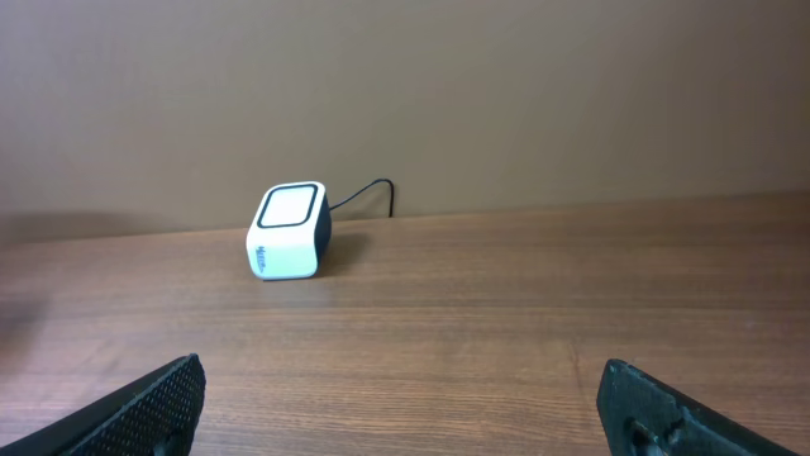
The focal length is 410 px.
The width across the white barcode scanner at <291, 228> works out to 4.1 in.
